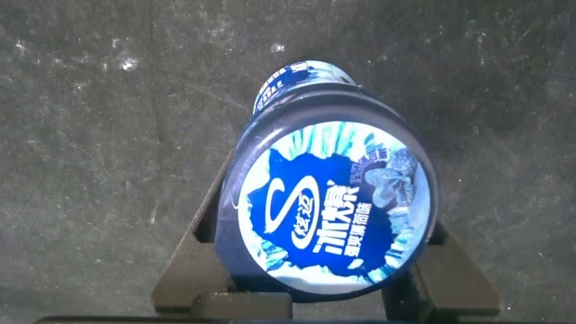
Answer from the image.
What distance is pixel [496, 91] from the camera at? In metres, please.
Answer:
0.118
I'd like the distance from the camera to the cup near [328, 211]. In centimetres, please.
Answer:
6.5
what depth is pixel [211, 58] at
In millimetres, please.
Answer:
120
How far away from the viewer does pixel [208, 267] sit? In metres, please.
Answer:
0.074
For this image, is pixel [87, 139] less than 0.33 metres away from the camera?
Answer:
yes
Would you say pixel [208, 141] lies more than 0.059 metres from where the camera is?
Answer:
yes
